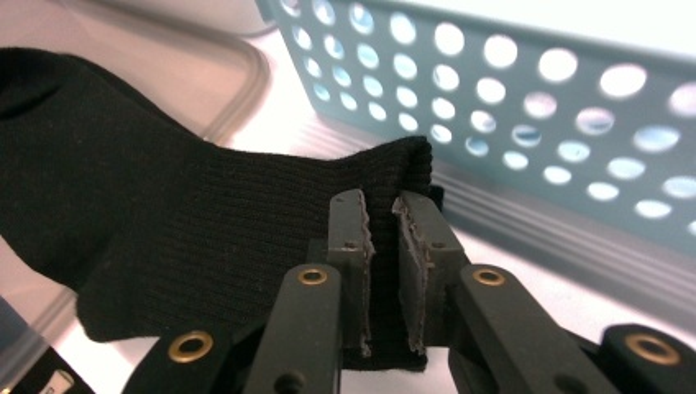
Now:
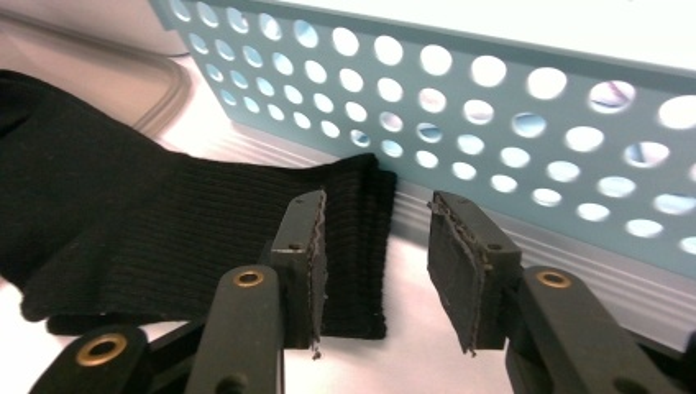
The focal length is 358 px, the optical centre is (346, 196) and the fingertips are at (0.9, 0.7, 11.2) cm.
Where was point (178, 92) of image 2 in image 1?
[258, 79]
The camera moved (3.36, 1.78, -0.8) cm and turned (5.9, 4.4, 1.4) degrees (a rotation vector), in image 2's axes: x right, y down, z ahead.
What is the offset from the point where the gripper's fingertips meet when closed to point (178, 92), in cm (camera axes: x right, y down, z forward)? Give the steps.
In image 1: (258, 79)
Lens distortion: small
Without the rotation = (258, 79) rotated by (-5.9, -4.4, -1.4) degrees = (229, 119)
Disparity in x = 229 - 178 = 51 px
Pixels from centre = 229 - 346 = -117 px
Depth = (focal length * move right - pixels from centre * move ahead) / disparity = (358 * 3.36 - (-117) * (-0.8)) / 51 = (1202.88 - 93.6) / 51 = 1109.28 / 51 = 21.8 cm
Right of the camera: about -10.4 cm
Down from the camera: about -6.4 cm
From the fingertips = (right, down, depth) - fingertips = (-10.4, -6.4, 21.8) - (0.9, 0.7, 11.2) = (-11.3, -7.1, 10.6) cm
Between the fingers? no
